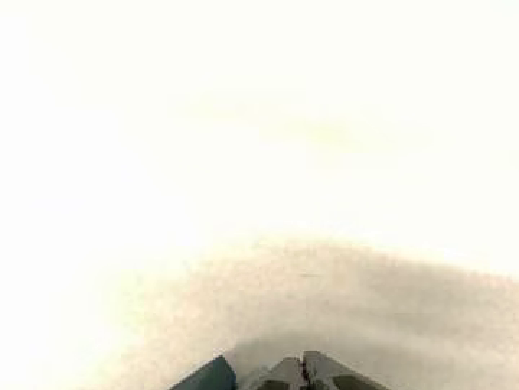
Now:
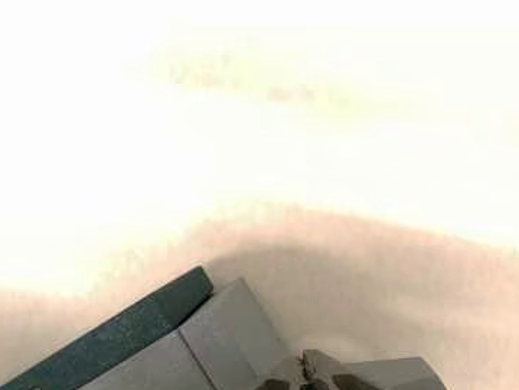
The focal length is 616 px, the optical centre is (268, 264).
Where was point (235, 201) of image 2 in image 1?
out of view
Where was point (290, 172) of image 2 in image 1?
hidden
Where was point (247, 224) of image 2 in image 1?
out of view
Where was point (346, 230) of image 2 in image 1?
out of view
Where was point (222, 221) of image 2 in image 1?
out of view
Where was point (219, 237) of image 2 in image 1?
out of view
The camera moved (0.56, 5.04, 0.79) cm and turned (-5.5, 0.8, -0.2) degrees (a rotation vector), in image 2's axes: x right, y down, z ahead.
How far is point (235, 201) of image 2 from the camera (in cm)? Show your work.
Match in image 1: out of view, so can't triangulate
Depth by eye: about 22.8 cm
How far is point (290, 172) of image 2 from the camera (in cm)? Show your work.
Match in image 1: hidden, so can't triangulate
Depth by eye: about 22.6 cm
